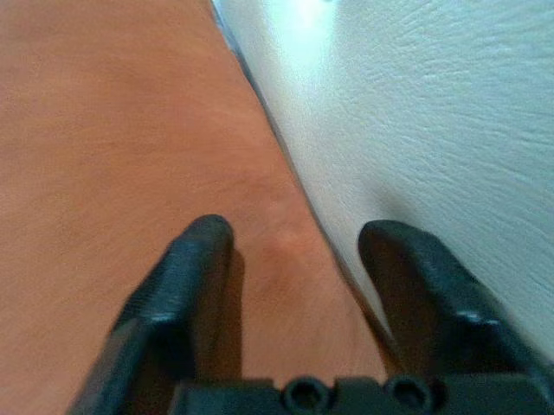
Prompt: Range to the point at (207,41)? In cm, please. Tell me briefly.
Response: Approximately 23.1 centimeters.

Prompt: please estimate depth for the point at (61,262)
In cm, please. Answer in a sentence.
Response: It's 10.3 centimeters away.

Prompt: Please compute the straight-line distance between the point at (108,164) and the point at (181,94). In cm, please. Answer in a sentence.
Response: It comes to 6.2 centimeters.

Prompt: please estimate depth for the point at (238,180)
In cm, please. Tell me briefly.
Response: 14.3 centimeters, roughly.

